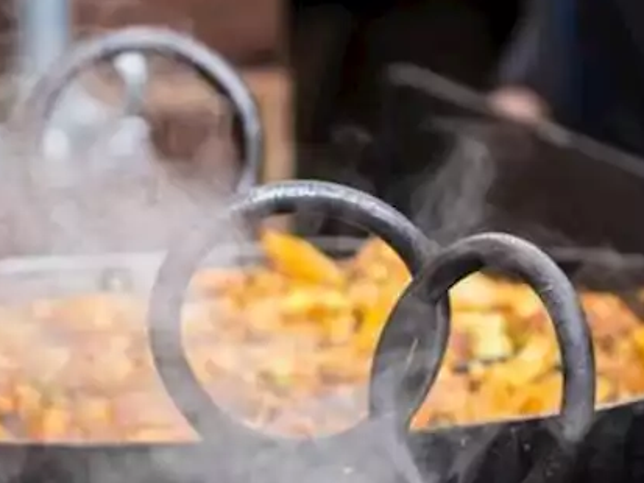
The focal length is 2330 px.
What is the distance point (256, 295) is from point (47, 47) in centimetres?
55

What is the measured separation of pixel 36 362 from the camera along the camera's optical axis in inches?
71.2

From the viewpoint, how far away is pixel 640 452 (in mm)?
1393

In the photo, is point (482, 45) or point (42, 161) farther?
point (482, 45)

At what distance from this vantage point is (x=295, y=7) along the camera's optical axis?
4.59m

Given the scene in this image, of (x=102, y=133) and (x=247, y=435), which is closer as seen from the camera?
(x=247, y=435)

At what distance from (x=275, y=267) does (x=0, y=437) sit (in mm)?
600

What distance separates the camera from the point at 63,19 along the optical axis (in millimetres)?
2493

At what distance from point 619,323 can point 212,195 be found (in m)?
0.41

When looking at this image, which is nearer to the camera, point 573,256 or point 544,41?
point 573,256

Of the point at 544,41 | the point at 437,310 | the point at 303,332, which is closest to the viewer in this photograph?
the point at 437,310

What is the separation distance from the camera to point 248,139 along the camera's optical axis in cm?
192

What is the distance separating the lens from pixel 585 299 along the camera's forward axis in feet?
6.45

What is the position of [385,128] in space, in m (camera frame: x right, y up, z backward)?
(0.07, 0.13, -2.72)

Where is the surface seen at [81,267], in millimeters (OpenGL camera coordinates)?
(-205, -22, -1989)

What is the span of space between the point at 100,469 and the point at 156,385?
0.41 metres

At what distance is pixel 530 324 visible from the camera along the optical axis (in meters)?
1.91

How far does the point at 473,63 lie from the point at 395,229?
3.47m

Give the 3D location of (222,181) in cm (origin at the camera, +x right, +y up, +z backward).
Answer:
(-9, 6, -217)

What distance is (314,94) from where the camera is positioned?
15.1 feet

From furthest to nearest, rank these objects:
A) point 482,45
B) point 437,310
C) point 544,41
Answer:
point 482,45 > point 544,41 > point 437,310

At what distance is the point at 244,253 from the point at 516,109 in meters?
1.19

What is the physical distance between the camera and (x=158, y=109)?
2.57 m
